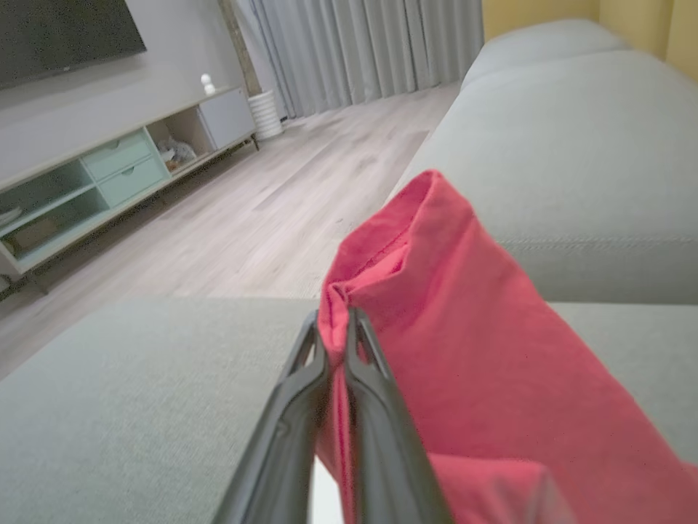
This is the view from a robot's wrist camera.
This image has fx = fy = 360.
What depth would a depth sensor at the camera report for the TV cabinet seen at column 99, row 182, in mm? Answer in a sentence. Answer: The depth is 1823 mm.
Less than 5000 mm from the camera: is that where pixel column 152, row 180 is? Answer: yes
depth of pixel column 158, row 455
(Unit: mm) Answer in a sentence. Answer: I'd say 247 mm.
